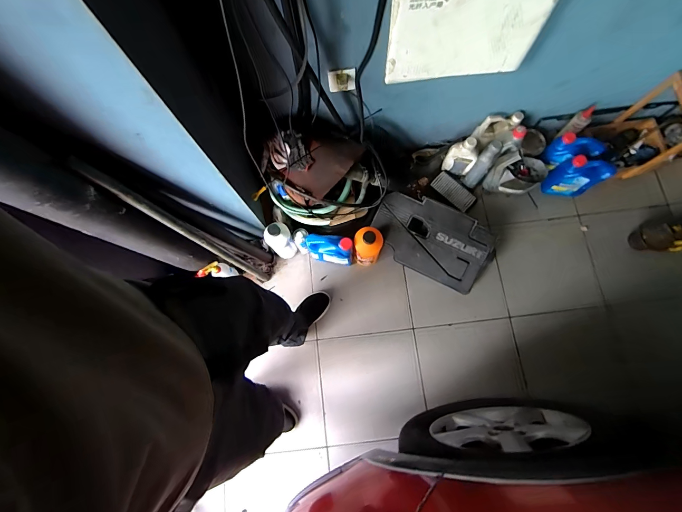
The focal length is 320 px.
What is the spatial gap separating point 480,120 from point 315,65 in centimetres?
72.0

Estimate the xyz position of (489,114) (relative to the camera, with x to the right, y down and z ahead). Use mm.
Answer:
(575, -548, 1255)

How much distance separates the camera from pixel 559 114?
4.244 feet

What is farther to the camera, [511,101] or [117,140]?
[511,101]

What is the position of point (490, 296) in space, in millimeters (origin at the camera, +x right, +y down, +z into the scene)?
(619, 167, 1341)

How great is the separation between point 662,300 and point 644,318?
9.2 centimetres

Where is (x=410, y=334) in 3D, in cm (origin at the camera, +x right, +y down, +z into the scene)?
(28.7, 32.4, 134.1)

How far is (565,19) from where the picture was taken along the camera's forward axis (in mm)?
902

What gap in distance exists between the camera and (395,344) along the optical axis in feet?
4.409

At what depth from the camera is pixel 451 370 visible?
131.6 centimetres

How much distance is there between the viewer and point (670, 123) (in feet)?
4.396

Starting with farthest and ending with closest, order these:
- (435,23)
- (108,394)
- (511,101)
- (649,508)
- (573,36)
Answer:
1. (511,101)
2. (573,36)
3. (435,23)
4. (649,508)
5. (108,394)

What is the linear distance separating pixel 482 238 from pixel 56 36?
4.197 feet

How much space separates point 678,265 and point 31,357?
1826mm

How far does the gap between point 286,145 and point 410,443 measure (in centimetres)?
104.2

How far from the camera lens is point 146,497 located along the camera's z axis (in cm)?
28.1

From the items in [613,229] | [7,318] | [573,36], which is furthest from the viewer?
[613,229]

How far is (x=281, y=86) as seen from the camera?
0.909 meters

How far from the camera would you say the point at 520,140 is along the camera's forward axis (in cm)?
124.7

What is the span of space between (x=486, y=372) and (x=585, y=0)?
1227mm

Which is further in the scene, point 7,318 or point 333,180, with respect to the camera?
point 333,180

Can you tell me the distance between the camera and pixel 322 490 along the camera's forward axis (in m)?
0.974

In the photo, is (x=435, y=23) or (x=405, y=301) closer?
(x=435, y=23)
